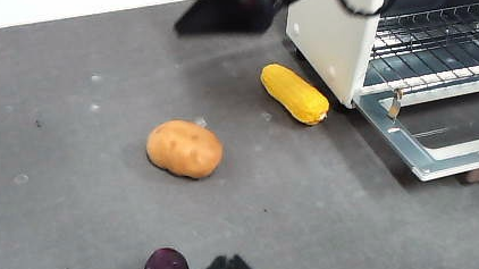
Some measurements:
<question>The potato near 182,148: how wide?
Options: 4.0 centimeters | 6.1 centimeters | 2.7 centimeters | 9.2 centimeters</question>
<answer>6.1 centimeters</answer>
<question>The length of the potato near 182,148 is what?
Options: 8.9 centimeters | 17.9 centimeters | 2.2 centimeters | 4.4 centimeters</question>
<answer>8.9 centimeters</answer>
